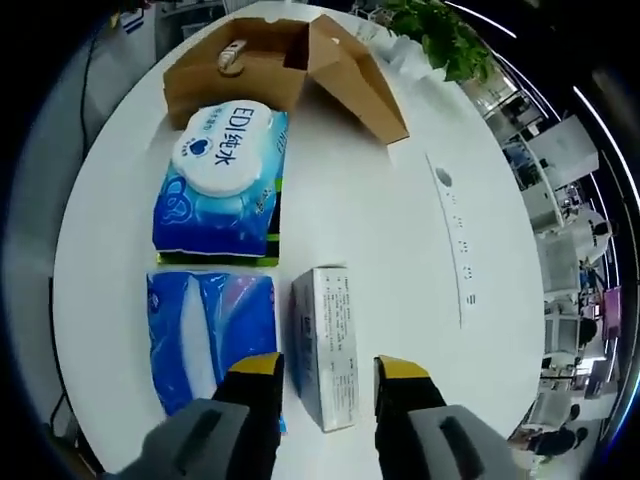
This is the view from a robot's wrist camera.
Quick one: depth of the point at <487, 393>?
I'd estimate 254 mm.
Of the point at <281, 266> and the point at <228, 157>, which is a longer way from the camera?
That would be the point at <281, 266>.
What is the distance between the point at <337, 103> and the point at <360, 92>, measured point to point?
Somewhere around 131 mm.
Estimate how far the point at <281, 266> lies from the point at <164, 309> in the physical scene.
109 mm or so.
Say how far the point at <377, 142> is from the point at <487, 393>.
Just about 488 mm.
is the point at <360, 92> behind the point at <337, 103> depth-wise
No.
